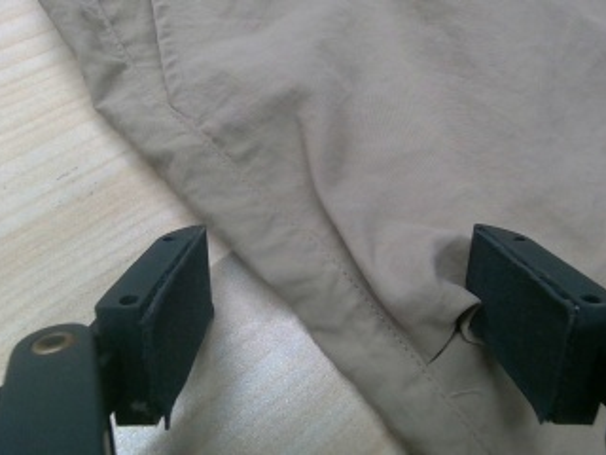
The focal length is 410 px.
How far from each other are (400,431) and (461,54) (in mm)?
123

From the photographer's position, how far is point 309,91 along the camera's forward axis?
12.2 cm

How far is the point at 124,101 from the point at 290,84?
50 millimetres

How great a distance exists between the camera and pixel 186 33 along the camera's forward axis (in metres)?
0.139

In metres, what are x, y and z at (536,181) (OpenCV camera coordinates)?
(0.065, -0.013, 0.115)

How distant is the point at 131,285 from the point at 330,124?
2.87 inches

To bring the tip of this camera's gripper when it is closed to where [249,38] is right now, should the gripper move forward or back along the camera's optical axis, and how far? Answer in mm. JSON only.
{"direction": "forward", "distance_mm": 25}

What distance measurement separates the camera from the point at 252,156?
112 millimetres

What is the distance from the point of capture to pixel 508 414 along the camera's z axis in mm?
84

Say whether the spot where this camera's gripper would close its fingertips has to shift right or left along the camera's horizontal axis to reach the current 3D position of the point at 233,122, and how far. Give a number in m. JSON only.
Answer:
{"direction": "left", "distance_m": 0.028}

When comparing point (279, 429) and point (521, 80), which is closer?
point (279, 429)

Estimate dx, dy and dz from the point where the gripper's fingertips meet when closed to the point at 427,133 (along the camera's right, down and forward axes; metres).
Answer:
(0.028, -0.035, 0.008)

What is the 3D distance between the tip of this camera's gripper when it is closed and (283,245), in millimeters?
21

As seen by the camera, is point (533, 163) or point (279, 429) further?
point (533, 163)

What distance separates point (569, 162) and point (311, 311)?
0.089 metres

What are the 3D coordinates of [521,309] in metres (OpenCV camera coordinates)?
(0.040, 0.015, 0.076)

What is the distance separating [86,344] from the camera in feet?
0.197

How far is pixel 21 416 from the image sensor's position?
49mm

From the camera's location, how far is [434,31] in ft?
0.487

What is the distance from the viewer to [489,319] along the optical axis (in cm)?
8.6

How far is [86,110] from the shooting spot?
0.430 feet

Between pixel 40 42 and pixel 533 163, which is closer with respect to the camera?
pixel 533 163

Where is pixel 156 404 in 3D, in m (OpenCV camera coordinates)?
(-0.023, 0.028, 0.064)

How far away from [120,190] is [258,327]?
62 millimetres

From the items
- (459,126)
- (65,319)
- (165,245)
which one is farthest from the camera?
(459,126)

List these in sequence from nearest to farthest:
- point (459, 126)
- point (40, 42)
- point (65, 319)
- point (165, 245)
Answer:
point (165, 245) < point (65, 319) < point (459, 126) < point (40, 42)

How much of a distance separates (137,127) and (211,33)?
4.9 centimetres
